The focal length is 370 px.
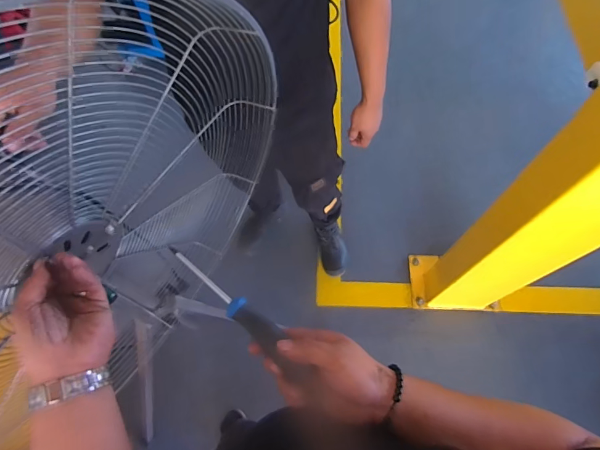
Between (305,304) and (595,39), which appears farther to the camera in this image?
(305,304)

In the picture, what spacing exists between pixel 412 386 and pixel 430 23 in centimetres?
259.2

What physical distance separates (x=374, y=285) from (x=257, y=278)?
1.683 ft

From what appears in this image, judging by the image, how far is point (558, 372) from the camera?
1461 mm

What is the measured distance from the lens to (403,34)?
7.790 ft

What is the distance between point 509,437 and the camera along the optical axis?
0.369 meters

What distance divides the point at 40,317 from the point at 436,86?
2.238 metres

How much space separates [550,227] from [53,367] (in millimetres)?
1286

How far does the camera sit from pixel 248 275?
5.404 ft

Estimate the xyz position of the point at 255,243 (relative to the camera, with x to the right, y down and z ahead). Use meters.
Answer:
(-0.195, 0.083, 1.632)

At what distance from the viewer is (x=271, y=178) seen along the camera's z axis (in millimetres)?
1475

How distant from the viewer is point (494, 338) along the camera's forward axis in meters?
1.497

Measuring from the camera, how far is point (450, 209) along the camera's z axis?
5.451ft

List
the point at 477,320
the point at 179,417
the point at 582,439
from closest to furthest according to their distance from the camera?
the point at 582,439
the point at 179,417
the point at 477,320

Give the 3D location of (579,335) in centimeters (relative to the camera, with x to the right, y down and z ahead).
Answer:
(109.3, 43.1, 145.2)

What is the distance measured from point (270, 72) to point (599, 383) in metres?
1.713

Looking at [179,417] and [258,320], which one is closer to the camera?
[258,320]

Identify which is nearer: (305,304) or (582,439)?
(582,439)

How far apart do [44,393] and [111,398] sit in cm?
5.8

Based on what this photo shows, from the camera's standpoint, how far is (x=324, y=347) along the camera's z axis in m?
0.366

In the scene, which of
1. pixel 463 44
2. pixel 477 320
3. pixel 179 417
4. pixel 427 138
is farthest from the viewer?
pixel 463 44

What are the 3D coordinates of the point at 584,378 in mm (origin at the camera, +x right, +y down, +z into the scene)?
(1102, 596, 1438)

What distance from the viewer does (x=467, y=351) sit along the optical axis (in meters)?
1.524
